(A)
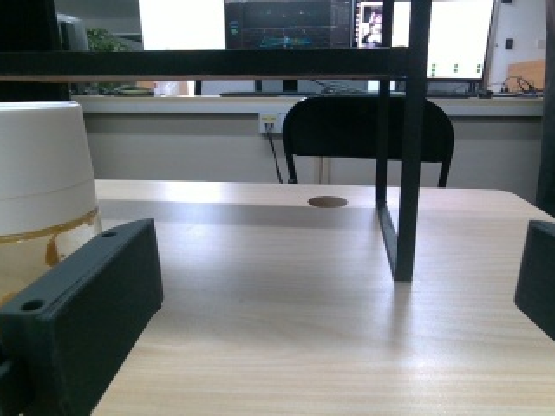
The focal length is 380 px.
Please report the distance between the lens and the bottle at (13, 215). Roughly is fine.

Maybe 16 cm.

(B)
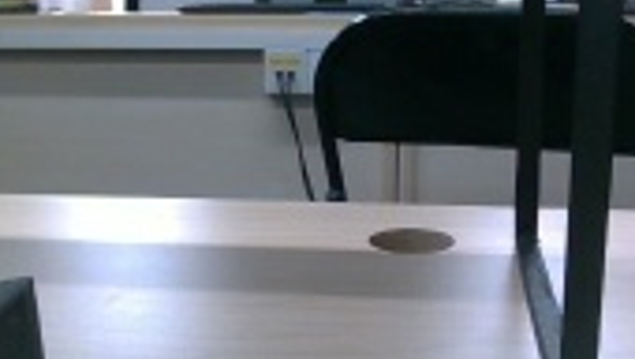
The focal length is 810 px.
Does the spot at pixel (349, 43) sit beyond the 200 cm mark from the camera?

no

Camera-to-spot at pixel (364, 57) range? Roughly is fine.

It's 93 cm away.

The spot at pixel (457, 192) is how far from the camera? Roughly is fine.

The spot at pixel (457, 192) sits about 148 cm away.

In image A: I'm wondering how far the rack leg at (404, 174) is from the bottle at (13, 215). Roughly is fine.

That's roughly 20 cm.

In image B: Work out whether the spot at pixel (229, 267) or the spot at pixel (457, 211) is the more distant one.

The spot at pixel (457, 211) lies farther out.

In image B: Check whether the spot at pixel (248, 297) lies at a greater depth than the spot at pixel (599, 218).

yes

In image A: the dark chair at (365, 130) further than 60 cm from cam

yes

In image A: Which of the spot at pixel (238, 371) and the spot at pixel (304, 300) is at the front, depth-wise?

The spot at pixel (238, 371) is closest.

